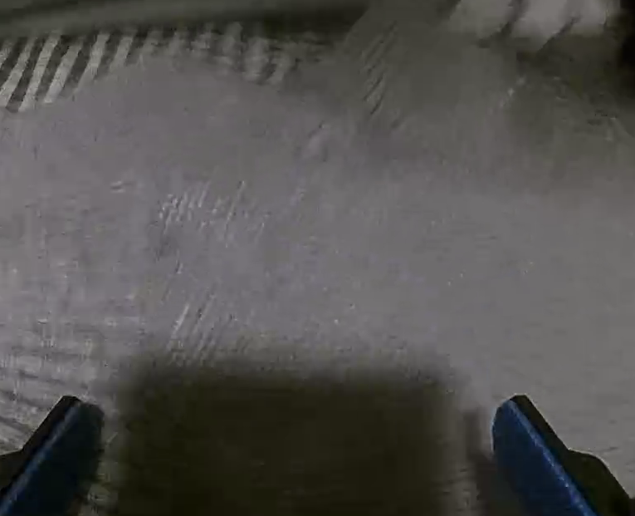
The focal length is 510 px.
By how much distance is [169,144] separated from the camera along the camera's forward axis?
17.2cm

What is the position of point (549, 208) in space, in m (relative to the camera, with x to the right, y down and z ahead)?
(0.097, -0.021, 0.200)

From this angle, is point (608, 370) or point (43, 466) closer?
point (43, 466)

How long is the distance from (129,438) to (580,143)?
0.808 ft

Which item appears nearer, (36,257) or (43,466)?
(43,466)

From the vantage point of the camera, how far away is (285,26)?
0.29 meters

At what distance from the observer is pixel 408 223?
0.583 ft

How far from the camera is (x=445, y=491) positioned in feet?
0.41

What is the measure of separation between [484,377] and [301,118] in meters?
0.12

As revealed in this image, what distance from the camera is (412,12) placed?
0.978 feet

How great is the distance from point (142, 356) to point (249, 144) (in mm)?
89

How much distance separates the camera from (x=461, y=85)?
0.24 meters

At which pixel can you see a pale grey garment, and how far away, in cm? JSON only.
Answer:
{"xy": [304, 232], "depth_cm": 16.6}

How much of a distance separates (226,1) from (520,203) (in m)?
0.20

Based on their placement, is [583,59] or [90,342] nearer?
[90,342]

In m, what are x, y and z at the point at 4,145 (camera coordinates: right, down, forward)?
(-0.111, -0.041, 0.156)

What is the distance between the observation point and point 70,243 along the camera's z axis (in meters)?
0.14

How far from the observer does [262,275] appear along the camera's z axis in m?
0.15
